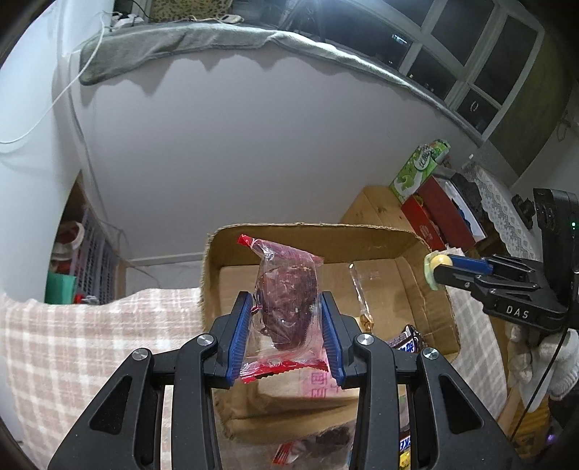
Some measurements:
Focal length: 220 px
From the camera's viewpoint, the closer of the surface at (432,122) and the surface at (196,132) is the surface at (196,132).
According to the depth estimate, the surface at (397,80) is 433 millimetres from the camera.
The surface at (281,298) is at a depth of 109 millimetres.
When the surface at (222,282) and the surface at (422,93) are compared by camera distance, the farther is the surface at (422,93).
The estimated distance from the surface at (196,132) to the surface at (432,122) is 767 millimetres.
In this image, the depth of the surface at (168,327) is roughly 175 millimetres.
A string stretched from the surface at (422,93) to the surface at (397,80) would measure 135 millimetres.
